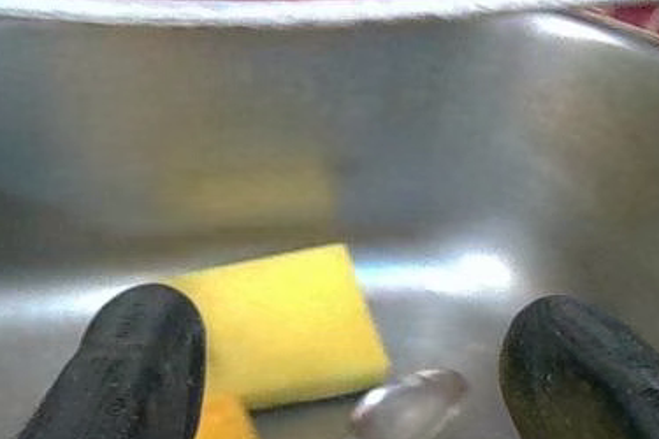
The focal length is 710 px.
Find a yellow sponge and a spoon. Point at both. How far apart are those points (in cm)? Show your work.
Yellow sponge: pixel (292, 336), depth ≈ 29.9 cm
Spoon: pixel (401, 420), depth ≈ 29.2 cm
Offset across the image ≈ 5.6 cm
Depth offset = 29.9 - 29.2 = 0.7 cm
Total distance = √(offset across the image² + depth offset²) = √(5.6² + 0.7²) = 5.6 cm
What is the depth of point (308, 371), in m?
0.29
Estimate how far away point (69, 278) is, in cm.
31.5
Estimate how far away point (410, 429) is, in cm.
29.0
